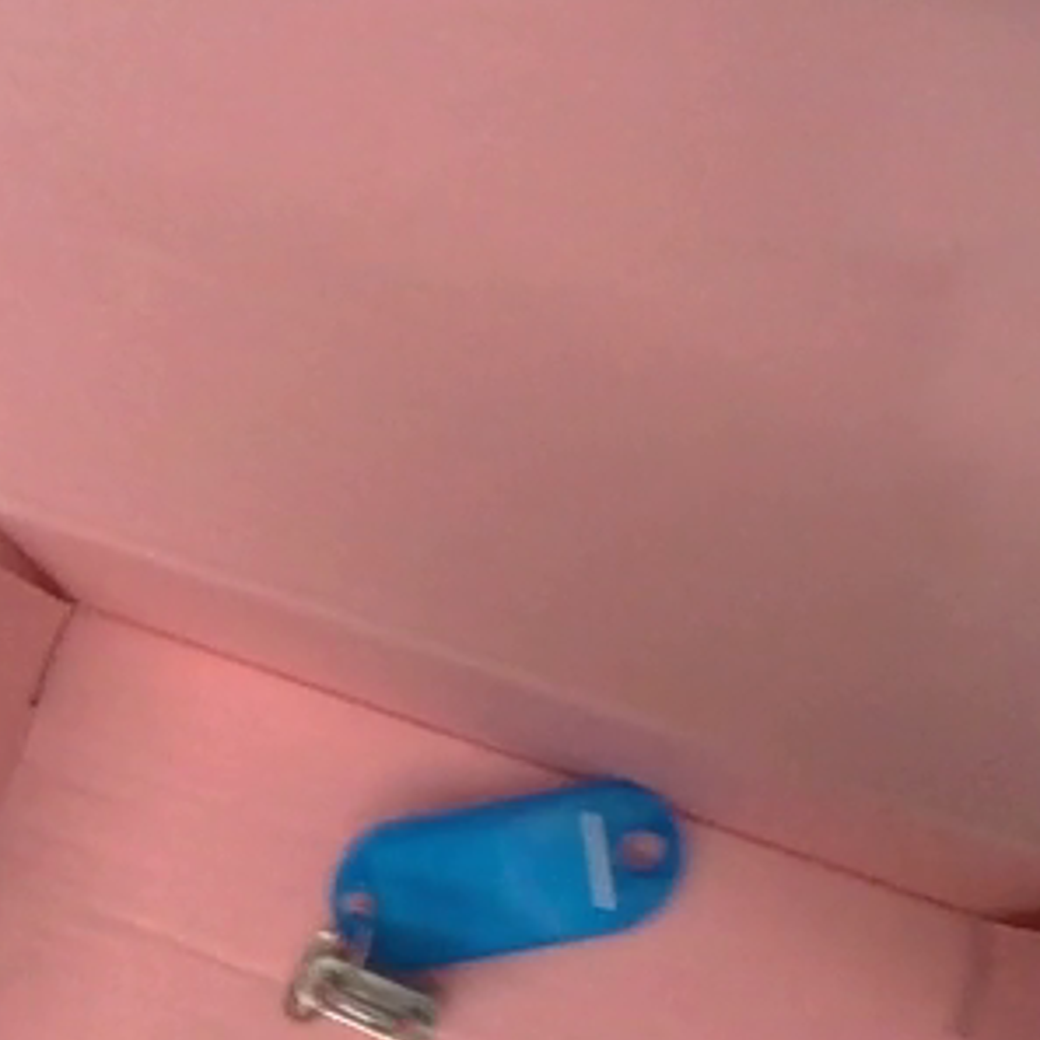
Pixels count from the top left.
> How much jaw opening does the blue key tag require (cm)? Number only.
2.1
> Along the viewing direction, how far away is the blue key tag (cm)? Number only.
18.6
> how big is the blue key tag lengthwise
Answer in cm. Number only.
4.9
